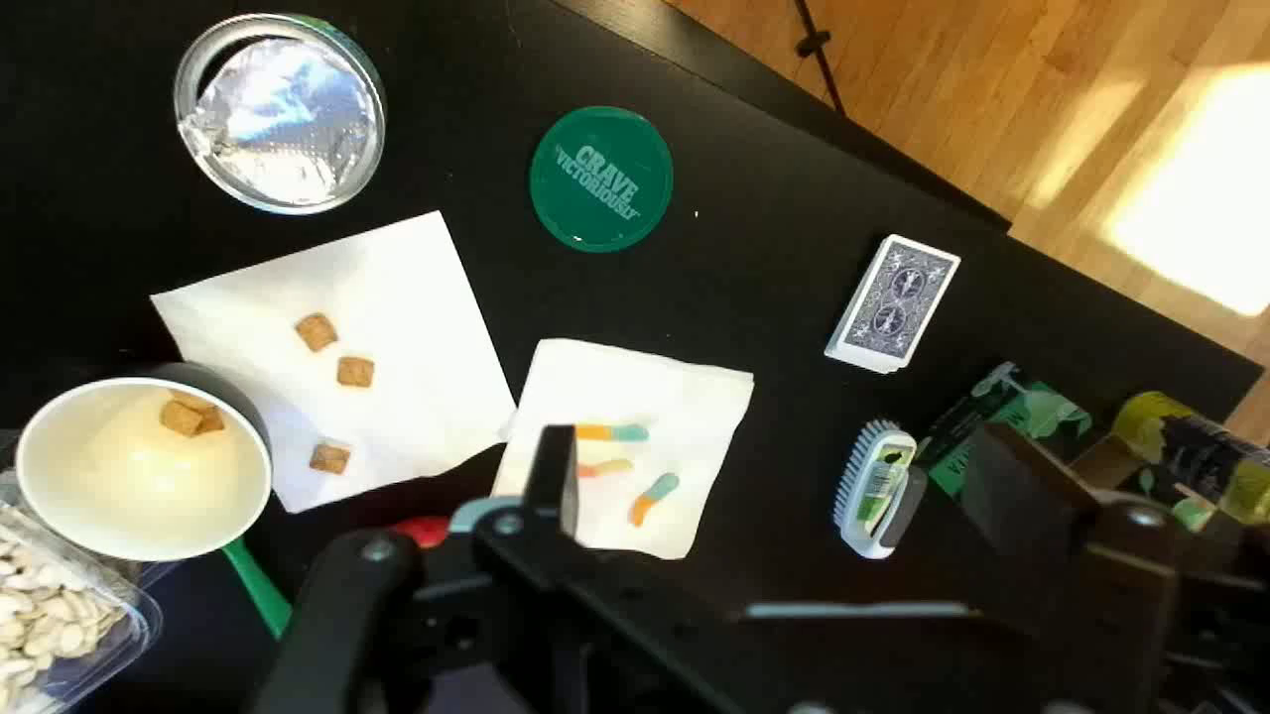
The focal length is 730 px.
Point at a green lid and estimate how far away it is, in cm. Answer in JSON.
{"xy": [599, 179], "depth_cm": 43.6}
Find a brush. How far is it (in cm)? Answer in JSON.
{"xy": [878, 491], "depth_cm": 57.3}
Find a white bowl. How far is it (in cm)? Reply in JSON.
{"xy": [110, 485], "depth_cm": 40.9}
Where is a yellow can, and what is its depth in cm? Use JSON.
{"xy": [1202, 459], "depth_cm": 54.5}
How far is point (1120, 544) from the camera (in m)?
0.104
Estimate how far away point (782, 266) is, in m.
0.500
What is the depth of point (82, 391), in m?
0.349
